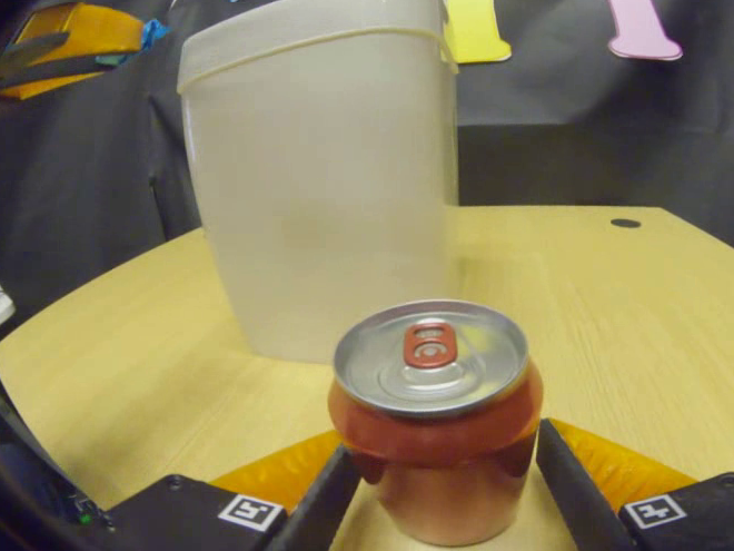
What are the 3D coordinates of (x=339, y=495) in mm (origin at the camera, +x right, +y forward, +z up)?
(-15, 103, -87)

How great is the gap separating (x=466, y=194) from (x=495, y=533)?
0.700m

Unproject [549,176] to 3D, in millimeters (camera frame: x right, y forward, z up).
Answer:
(356, 614, 229)

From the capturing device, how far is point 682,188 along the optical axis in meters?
0.482

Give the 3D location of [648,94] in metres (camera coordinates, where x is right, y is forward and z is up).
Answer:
(0.512, 0.434, 0.411)

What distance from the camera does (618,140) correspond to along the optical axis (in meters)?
0.514

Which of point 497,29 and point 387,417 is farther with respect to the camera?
point 497,29

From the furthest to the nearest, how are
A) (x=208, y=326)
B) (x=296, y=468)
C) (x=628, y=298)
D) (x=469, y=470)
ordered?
(x=208, y=326) > (x=628, y=298) > (x=296, y=468) > (x=469, y=470)

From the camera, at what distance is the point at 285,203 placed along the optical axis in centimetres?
21.4

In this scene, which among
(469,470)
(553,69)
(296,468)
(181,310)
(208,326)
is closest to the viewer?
(469,470)

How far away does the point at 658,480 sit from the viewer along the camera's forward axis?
6.2 cm

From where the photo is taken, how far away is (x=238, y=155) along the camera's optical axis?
20.8 cm

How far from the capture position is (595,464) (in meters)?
0.085

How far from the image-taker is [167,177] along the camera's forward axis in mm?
987

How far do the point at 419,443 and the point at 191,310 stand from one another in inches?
15.39

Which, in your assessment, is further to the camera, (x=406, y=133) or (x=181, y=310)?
(x=181, y=310)

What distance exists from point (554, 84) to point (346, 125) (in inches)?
23.52

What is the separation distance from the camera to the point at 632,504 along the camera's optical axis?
53 mm

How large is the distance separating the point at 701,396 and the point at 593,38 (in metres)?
0.732

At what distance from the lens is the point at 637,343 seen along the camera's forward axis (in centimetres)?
20.4

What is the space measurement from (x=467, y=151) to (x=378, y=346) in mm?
667

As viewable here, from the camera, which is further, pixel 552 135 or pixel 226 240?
pixel 552 135

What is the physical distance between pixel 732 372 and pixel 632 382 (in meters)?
0.085
